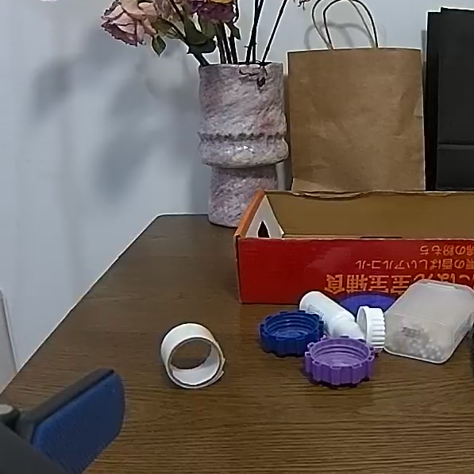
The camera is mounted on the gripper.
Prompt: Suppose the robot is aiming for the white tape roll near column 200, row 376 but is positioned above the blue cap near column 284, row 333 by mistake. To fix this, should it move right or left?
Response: left

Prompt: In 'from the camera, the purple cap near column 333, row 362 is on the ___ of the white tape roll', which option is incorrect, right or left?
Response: left

